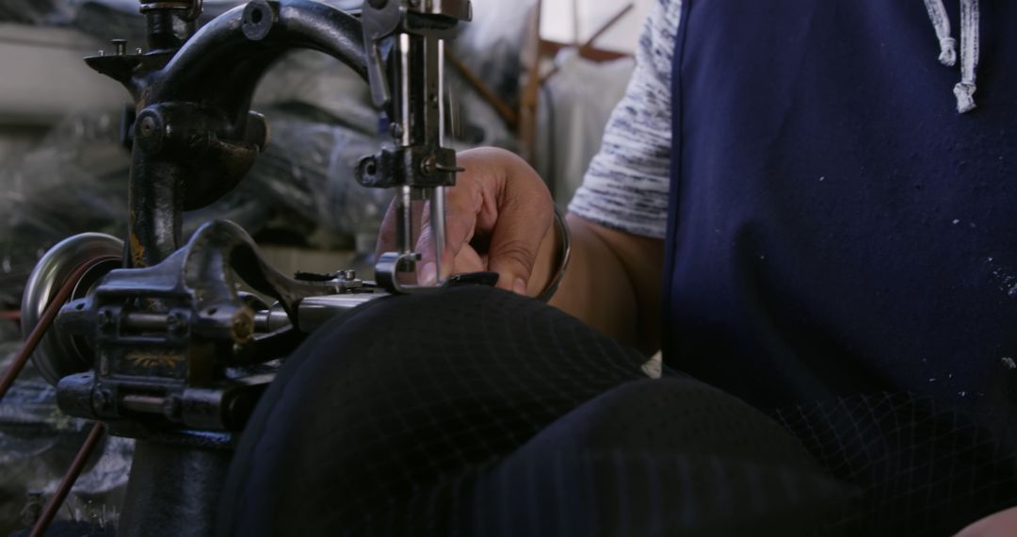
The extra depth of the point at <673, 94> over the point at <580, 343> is 0.434 m.
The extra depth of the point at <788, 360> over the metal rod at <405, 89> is 0.297 m.
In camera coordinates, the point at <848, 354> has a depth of 1.139 m.
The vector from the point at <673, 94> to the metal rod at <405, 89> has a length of 0.470 m.
